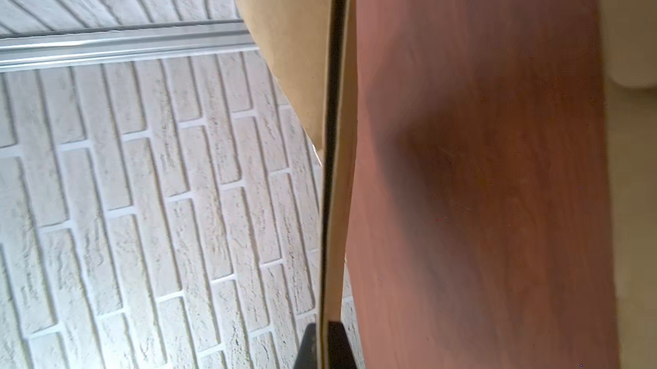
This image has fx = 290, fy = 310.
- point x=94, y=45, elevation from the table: 324 millimetres
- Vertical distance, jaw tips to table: 118 millimetres
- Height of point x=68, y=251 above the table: 432 millimetres
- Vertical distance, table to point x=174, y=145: 241 millimetres
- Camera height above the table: 134 millimetres
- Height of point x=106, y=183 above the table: 356 millimetres
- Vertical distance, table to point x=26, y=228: 480 millimetres
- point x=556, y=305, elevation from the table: 0 millimetres
